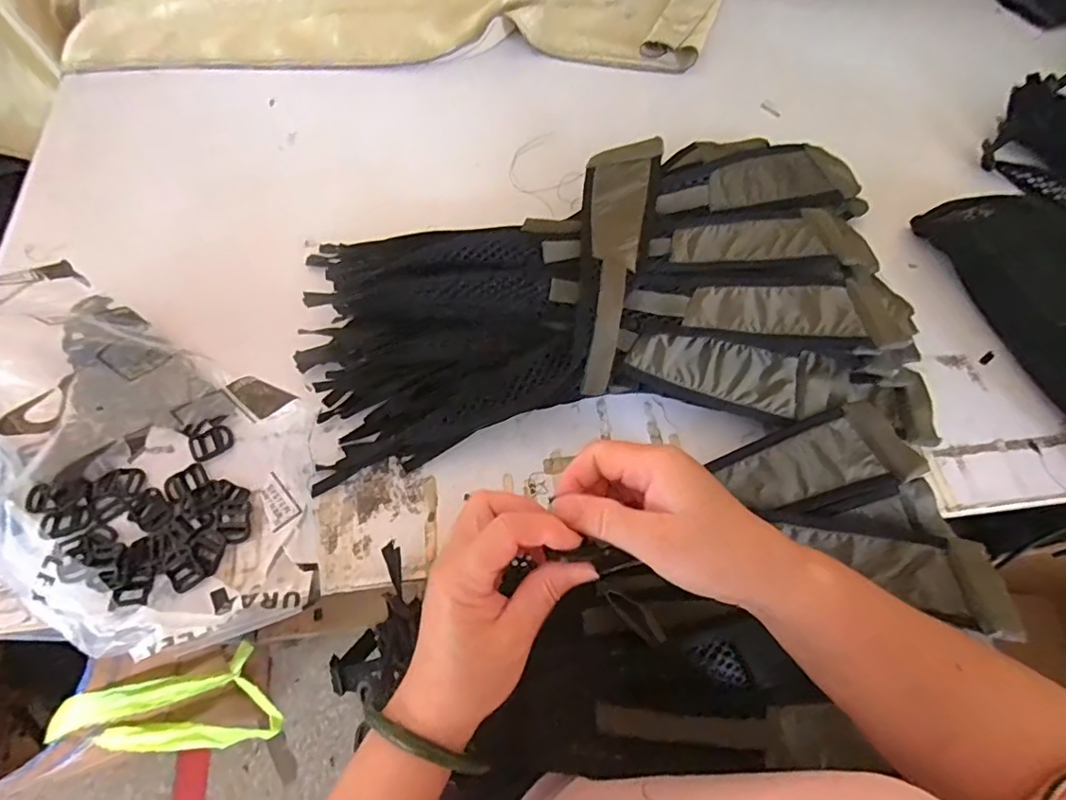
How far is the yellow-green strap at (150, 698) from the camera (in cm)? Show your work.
Endpoints: (47, 743), (248, 678)
True size ≈ 31.1 cm
Size in pixels = sqrt((248 - 47)^2 + (743 - 678)^2) = 211 px
Focal length ≈ 550 px
Depth = focal length * true size / size in pixels = 550 * 31.1 / 211 = 81.1 cm
